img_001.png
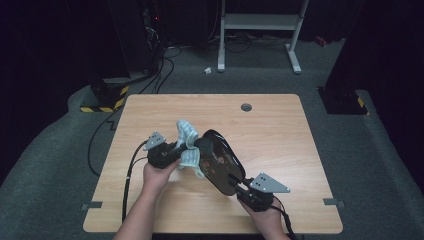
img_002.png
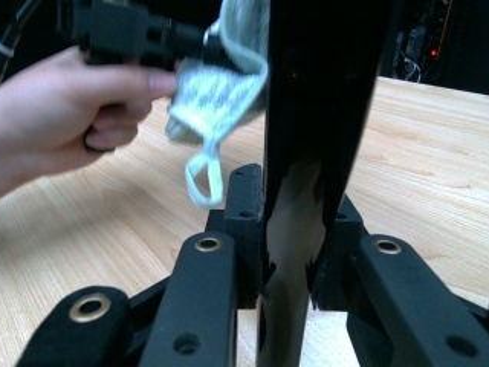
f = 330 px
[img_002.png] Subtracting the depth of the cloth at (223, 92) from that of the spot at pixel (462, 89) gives 136.7 centimetres.
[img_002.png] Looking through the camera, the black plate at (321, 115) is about 5.1 centimetres away.
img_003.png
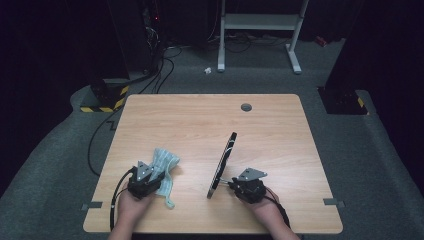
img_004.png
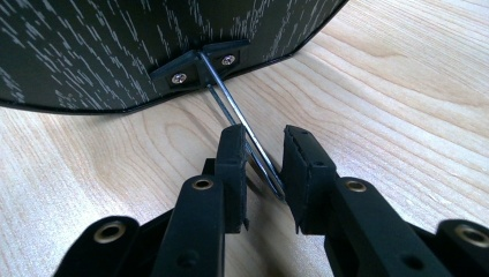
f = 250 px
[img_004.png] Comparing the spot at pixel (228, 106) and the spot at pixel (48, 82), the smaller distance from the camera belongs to the spot at pixel (48, 82).
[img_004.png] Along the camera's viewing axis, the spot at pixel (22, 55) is 7.5 centimetres out.
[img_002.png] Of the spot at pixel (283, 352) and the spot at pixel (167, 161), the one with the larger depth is the spot at pixel (167, 161).
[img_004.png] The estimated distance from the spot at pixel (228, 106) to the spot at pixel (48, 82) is 7.5 centimetres.
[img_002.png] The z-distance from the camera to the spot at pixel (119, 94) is 22.9 centimetres.
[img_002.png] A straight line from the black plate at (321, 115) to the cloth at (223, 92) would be 18.0 centimetres long.
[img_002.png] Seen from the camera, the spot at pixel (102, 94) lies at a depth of 22.6 centimetres.
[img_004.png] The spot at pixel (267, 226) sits 10.0 centimetres from the camera.
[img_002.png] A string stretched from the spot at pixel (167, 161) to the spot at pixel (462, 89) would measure 172.6 centimetres.
